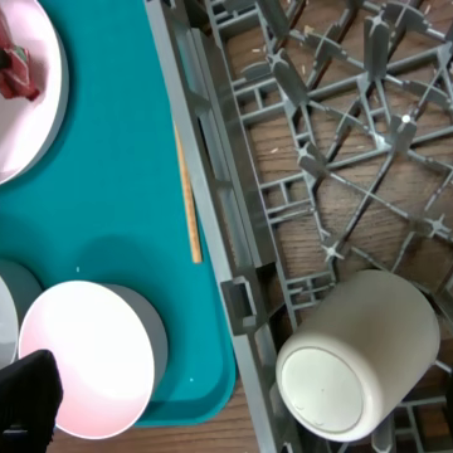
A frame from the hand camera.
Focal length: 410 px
With the gripper as reference, the bowl seen at 92,321 sits to the left.
In this image, the cup seen at 357,356 sits on the gripper's right.
Projected onto the approach axis, the distance from the fingertips to the cup seen at 357,356 comes to 7.0 cm.
The forward distance from the fingertips along the gripper's axis to the bowl seen at 92,321 is 19.5 cm.
